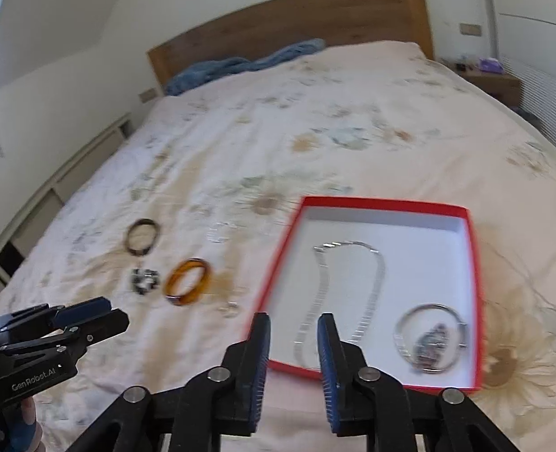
Which one's further back, the surface at 397,364 or the red-rimmed white tray located at 421,266?
Answer:
the red-rimmed white tray located at 421,266
Is the surface at 189,445 further away from the camera than the surface at 243,379?
Answer:
no
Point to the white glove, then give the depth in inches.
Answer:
not in the image
Distance of the surface at 508,144 from the lens?
Answer:
14.5in
